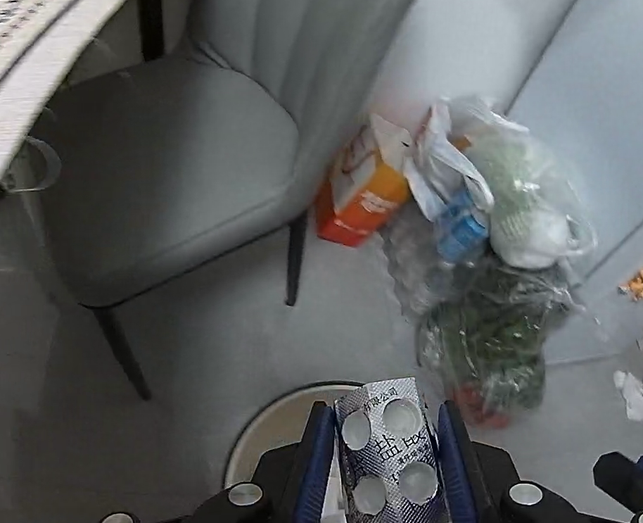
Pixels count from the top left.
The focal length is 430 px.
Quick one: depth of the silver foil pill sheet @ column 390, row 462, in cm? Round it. 10 cm
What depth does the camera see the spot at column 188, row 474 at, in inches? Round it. 28 in
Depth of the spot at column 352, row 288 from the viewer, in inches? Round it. 40 in
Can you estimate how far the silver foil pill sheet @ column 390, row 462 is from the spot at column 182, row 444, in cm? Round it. 76 cm
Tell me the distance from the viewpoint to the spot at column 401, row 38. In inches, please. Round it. 33 in
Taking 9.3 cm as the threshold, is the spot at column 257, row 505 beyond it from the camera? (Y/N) N
